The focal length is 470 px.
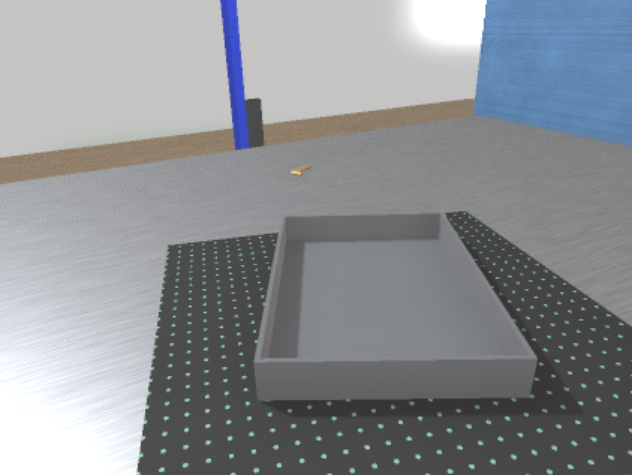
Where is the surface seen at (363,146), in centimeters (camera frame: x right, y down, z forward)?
(7.9, -15.3, 78.5)

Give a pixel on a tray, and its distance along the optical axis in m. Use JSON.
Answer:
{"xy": [384, 312], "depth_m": 0.332}

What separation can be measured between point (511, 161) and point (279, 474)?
59.3 centimetres

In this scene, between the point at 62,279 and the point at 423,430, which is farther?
the point at 62,279

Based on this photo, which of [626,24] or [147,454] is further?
[626,24]

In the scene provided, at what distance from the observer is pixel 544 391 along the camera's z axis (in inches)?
10.33

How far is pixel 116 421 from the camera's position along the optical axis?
0.250 m

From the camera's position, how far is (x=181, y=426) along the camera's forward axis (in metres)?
0.246

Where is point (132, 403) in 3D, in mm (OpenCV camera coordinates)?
(-103, 93, 262)

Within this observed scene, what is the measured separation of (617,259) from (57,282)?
474mm

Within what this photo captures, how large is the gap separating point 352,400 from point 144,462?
0.111 m

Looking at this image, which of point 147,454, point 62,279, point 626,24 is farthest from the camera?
point 626,24

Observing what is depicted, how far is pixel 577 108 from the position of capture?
802 millimetres

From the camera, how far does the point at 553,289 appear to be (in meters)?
0.359

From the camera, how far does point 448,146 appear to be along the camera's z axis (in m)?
0.769

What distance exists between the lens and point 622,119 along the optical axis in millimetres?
741

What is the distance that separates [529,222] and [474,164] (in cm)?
21.4

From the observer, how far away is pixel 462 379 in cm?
25.4
